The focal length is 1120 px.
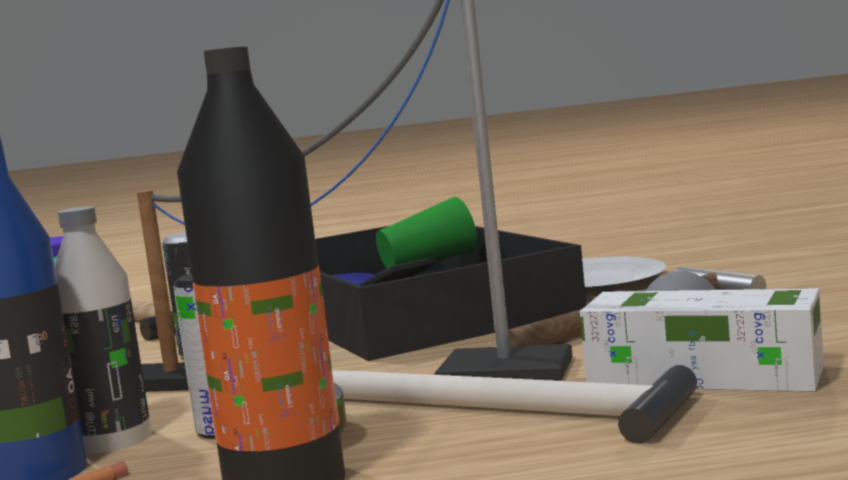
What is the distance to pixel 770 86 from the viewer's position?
536.6 centimetres

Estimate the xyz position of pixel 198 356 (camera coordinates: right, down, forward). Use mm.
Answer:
(-184, 95, 913)

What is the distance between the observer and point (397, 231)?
1.346 meters

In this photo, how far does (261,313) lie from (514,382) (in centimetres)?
25.1

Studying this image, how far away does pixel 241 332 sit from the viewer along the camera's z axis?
2.452ft

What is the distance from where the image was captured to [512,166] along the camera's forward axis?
2915 millimetres

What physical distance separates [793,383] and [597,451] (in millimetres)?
189

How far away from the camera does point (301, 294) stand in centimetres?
75.8

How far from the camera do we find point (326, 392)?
780mm

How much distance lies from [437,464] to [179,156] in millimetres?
4466

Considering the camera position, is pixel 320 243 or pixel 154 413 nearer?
pixel 154 413

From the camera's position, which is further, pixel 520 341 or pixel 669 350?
pixel 520 341

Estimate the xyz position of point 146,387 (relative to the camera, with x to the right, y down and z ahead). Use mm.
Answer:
(-272, 145, 1096)

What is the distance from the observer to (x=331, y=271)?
58.80 inches

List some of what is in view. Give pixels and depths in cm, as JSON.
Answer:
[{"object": "hammer", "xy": [534, 395], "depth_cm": 89.0}, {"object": "bottle", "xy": [257, 285], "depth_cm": 74.2}]

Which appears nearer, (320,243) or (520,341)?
(520,341)

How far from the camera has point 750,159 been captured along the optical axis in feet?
8.114

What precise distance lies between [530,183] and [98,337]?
1669 mm
